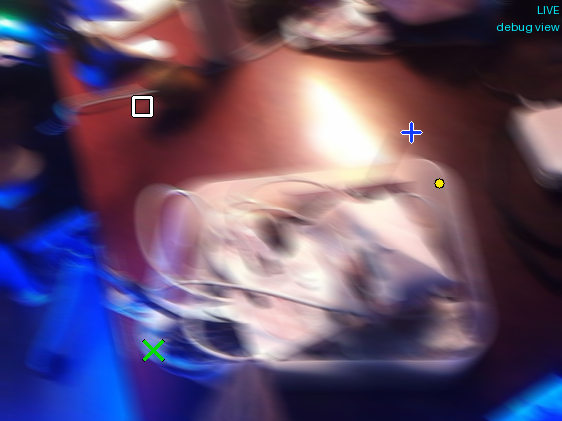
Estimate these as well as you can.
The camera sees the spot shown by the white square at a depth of 55.9 centimetres.
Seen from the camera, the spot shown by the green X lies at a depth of 26.5 centimetres.
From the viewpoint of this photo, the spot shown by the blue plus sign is 43.4 centimetres away.
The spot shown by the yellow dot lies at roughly 30.2 centimetres from the camera.
